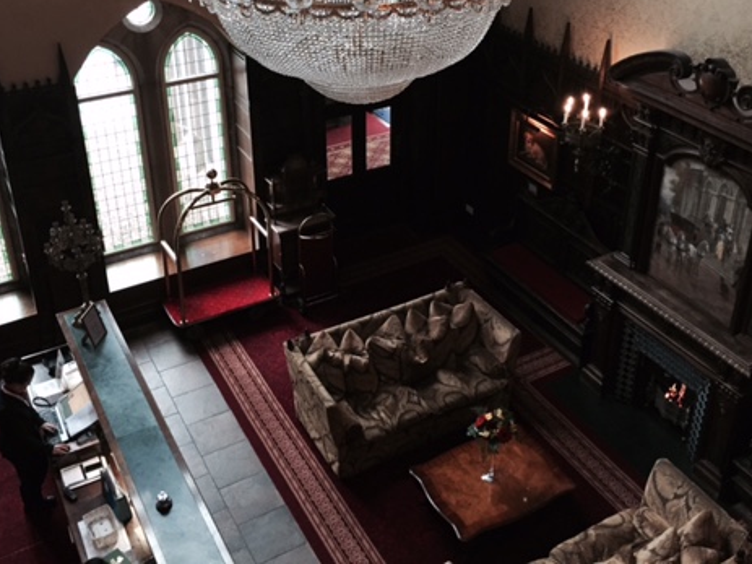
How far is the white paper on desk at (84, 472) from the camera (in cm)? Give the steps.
Endpoints: (60, 478), (104, 464)
Physical size: about 36.6 cm
Size in pixels = sqrt((104 - 60)^2 + (478 - 464)^2) = 46 px
Focal length: about 910 px
Distance = focal length * physical size / size in pixels = 910 * 36.6 / 46 = 724.0 cm
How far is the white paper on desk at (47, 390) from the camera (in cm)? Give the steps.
Endpoints: (30, 391), (64, 391)
Physical size: about 29.2 cm
Size in pixels = 64 - 30 = 34 px
Distance = focal length * physical size / size in pixels = 910 * 29.2 / 34 = 781.5 cm
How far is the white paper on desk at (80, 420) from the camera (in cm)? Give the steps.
Endpoints: (64, 432), (95, 411)
Physical size: about 31.2 cm
Size in pixels = sqrt((95 - 64)^2 + (432 - 411)^2) = 37 px
Distance = focal length * physical size / size in pixels = 910 * 31.2 / 37 = 767.4 cm
